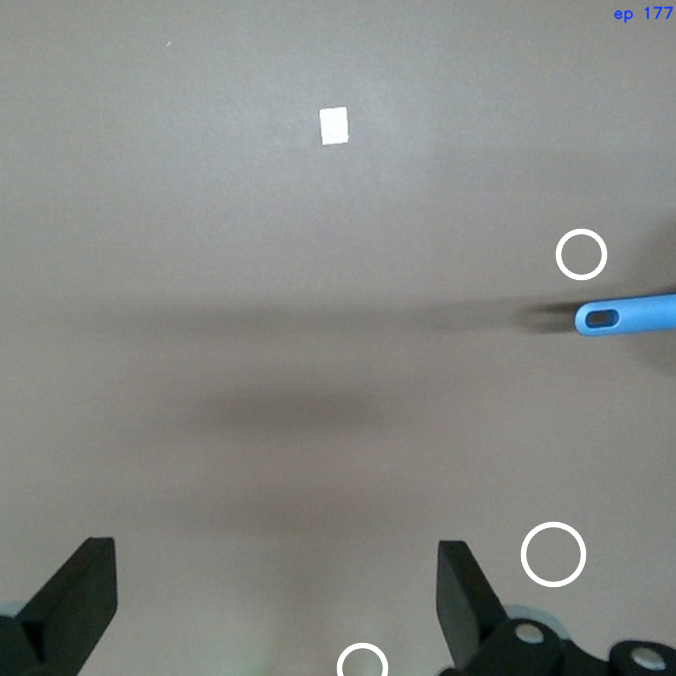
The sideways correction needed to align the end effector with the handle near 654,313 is 29.7 cm to the right.
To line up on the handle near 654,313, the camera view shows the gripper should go up.
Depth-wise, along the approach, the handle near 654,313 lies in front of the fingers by 29.8 cm.
